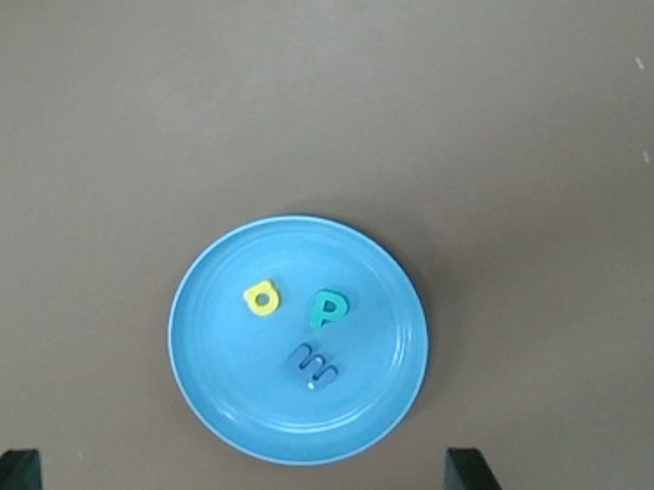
**Question:** What's the depth of the spot at pixel (402,409) in this frame? Use cm. Answer in JSON.
**Answer:** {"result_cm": 52.7}

**Question:** How far does the spot at pixel (411,267) lie from the point of view of this shot? Use cm. Answer in JSON.
**Answer:** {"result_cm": 53.1}

**Question:** What is the depth value of the spot at pixel (108,219)? Use cm. Answer in JSON.
**Answer:** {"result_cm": 53.0}

**Question:** Tell me the distance from the viewpoint to the spot at pixel (392,272). Use cm. Answer in JSON.
**Answer:** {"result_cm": 51.2}

**Question:** What's the distance from my viewpoint to the spot at pixel (11,304)? Use cm. Answer in JSON.
**Answer:** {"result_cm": 54.6}

**Question:** What's the depth to the spot at pixel (108,244)? Use cm. Answer in JSON.
**Answer:** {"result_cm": 53.4}

**Question:** The spot at pixel (434,267) is how far from the camera? Use cm. Answer in JSON.
**Answer:** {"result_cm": 53.0}

